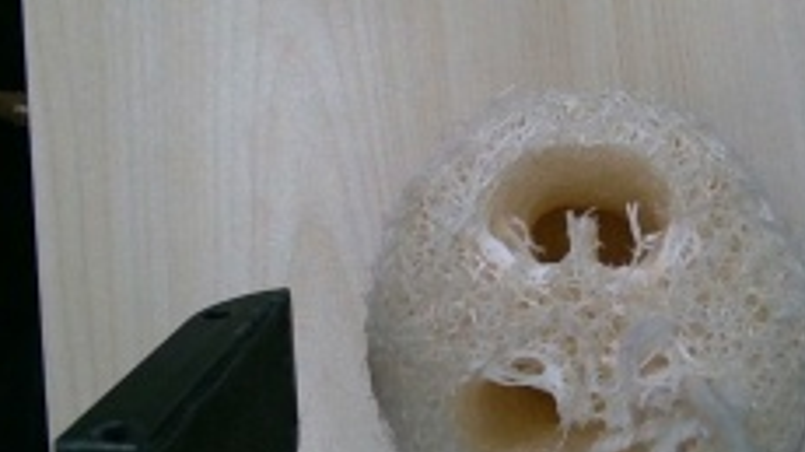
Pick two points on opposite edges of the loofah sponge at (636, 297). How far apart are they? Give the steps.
Actual span ≈ 5.5 cm
Endpoints: (383, 410), (783, 232)
Span in pixels = √((783 − 383)² + (410 − 232)²) = 438 px
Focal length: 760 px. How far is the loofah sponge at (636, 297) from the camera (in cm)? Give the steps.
Depth = focal length × actual span ÷ span in pixels = 760 × 5.5 ÷ 438 = 9.5 cm
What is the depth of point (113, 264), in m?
0.186
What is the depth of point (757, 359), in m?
0.088
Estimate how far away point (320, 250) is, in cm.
18.2
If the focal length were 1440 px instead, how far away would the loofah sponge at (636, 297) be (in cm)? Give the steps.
Depth = focal length × actual span ÷ span in pixels = 1440 × 5.5 ÷ 438 = 18.1 cm
